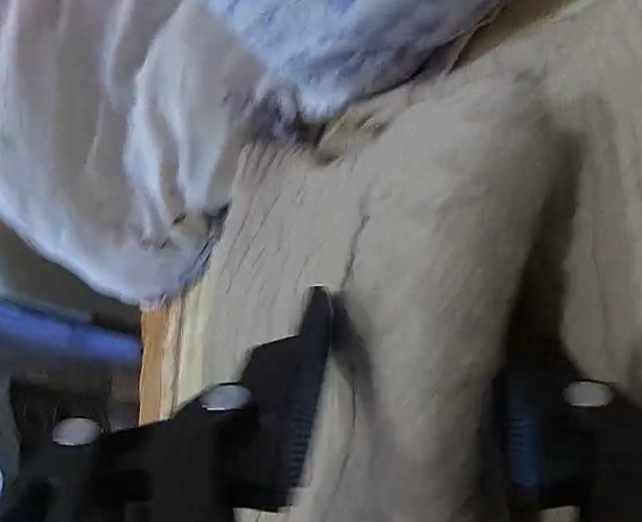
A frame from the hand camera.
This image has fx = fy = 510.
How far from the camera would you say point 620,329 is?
90 mm.
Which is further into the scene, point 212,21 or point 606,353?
Point 212,21.
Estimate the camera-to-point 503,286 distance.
101 mm.
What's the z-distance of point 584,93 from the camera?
109 mm.
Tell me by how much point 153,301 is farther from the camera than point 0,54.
371 mm.
